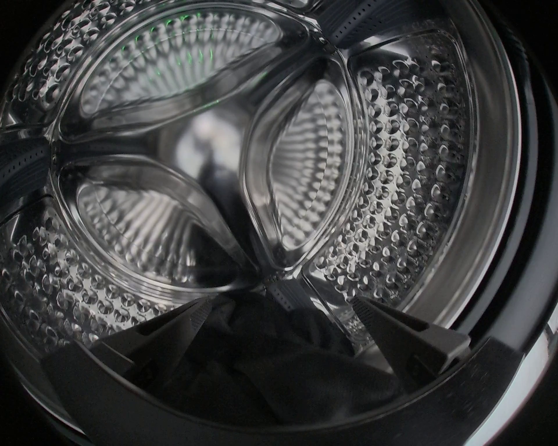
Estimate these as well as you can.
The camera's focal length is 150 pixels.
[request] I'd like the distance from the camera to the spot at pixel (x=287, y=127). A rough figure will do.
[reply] ~18 centimeters.
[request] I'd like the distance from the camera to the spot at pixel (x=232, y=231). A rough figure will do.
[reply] ~20 centimeters.
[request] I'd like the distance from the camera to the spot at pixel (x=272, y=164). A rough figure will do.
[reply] ~19 centimeters.
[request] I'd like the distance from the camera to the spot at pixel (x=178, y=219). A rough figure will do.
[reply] ~17 centimeters.
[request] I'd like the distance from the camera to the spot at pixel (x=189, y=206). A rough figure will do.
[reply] ~17 centimeters.
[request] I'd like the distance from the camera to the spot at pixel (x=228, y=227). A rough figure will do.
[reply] ~20 centimeters.
